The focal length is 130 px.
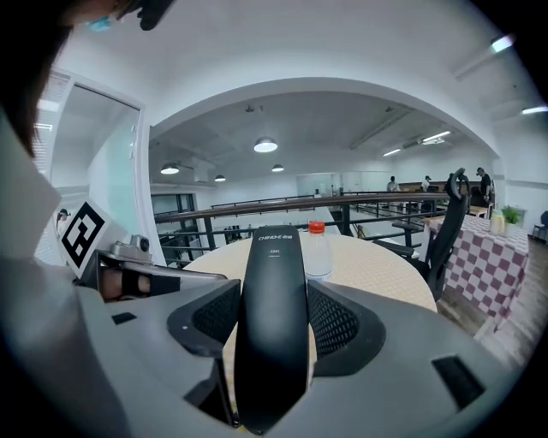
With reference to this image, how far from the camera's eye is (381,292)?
27.7 cm

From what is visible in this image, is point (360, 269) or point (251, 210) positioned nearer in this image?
point (360, 269)

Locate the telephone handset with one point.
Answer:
[275,341]

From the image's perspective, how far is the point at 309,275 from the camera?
243 millimetres

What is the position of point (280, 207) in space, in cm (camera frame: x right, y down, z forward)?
(6.5, -8.8, 112.8)

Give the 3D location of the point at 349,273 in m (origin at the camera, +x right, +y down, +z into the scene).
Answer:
(0.273, 0.199, 0.399)

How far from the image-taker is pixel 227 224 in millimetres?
7061

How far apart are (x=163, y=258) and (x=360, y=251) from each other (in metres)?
2.030

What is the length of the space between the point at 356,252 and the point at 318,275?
42.5 cm

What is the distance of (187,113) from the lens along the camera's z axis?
1.073m

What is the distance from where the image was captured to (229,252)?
710 millimetres

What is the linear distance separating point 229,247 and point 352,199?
1064 millimetres

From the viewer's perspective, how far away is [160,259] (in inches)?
50.25

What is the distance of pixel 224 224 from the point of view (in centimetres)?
707.0

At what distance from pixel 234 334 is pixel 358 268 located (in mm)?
457

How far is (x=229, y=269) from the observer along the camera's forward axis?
1.726ft
